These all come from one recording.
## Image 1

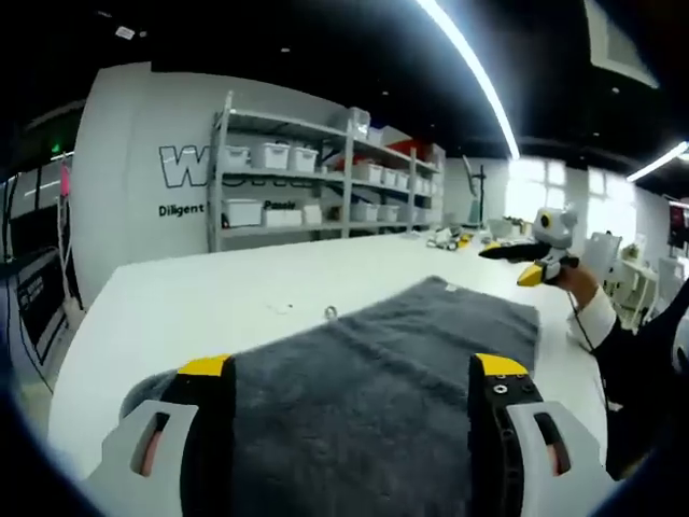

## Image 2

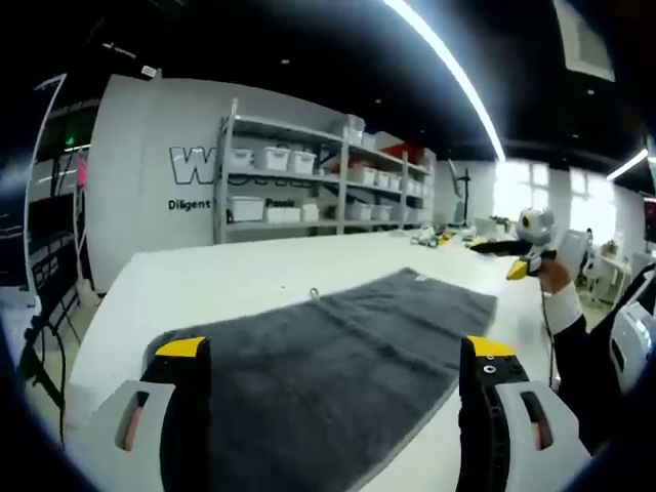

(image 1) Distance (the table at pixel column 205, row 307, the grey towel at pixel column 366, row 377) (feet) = 1.1
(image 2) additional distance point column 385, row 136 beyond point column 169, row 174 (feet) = 7.4
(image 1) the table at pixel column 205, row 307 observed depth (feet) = 1.3
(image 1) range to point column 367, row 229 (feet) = 12.5
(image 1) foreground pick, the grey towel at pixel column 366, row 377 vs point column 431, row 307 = grey towel at pixel column 366, row 377
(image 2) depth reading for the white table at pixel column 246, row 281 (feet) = 1.8
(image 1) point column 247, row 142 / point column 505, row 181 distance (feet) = 18.9
